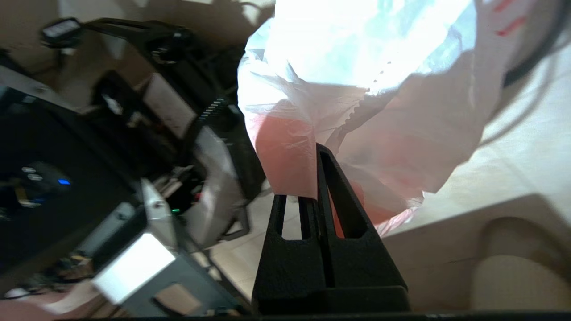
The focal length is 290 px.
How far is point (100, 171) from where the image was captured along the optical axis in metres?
0.391

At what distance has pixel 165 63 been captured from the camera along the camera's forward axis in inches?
18.58

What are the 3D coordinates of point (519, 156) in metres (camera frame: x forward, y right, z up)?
(0.479, 0.394, 0.012)

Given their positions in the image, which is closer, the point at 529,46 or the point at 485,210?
the point at 529,46

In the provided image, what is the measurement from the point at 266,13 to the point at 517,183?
0.560 meters

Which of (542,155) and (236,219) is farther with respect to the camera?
(236,219)

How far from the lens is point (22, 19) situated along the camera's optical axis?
2.667 ft

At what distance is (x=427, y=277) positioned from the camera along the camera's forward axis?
742 mm

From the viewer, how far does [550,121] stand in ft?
1.417

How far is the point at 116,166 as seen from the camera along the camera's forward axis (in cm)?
40.8

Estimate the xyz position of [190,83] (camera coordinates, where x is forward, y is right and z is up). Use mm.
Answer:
(479, -158, 133)

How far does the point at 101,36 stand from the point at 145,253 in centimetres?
35.7

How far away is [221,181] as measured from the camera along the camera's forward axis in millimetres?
541

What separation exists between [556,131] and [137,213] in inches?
24.92

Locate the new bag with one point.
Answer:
(357, 89)

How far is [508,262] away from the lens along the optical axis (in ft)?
1.529

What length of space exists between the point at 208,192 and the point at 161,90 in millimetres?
213
